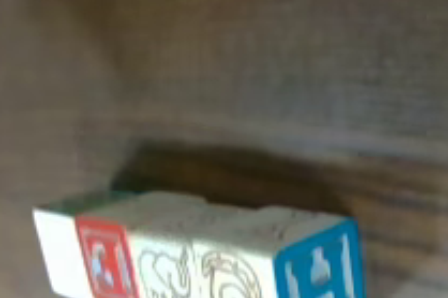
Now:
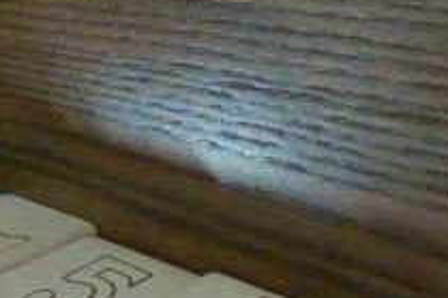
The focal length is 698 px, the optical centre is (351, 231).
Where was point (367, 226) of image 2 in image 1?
[354, 152]
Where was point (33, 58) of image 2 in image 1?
[172, 88]
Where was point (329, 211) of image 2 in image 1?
[334, 148]
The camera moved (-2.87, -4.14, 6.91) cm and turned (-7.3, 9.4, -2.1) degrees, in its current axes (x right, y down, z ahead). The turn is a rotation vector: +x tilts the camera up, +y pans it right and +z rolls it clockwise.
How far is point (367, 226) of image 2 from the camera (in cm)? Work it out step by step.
In image 1: (354, 152)
Lens distortion: small
Corrected for the turn = (354, 152) rotated by (7.3, -9.4, 2.1) degrees = (242, 56)
Parallax in y = 56 - 226 = -170 px
Pixels from centre = 56 - 231 = -175 px
Depth = (focal length × move down - pixels from centre × move ahead) / parallax = (698 × (-4.14) - (-175) × 6.91) / (-170) = (-2889.72 - (-1209.25)) / (-170) = -1680.47 / (-170) = 9.9 cm
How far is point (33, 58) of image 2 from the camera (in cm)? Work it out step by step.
In image 1: (172, 88)
Lens distortion: small
Corrected for the turn = (172, 88) rotated by (7.3, -9.4, 2.1) degrees = (42, -29)
Parallax in y = -29 - 58 = -87 px
Pixels from centre = -29 - 231 = -260 px
Depth = (focal length × move down - pixels from centre × move ahead) / parallax = (698 × (-4.14) - (-260) × 6.91) / (-87) = (-2889.72 - (-1796.6)) / (-87) = -1093.12 / (-87) = 12.6 cm
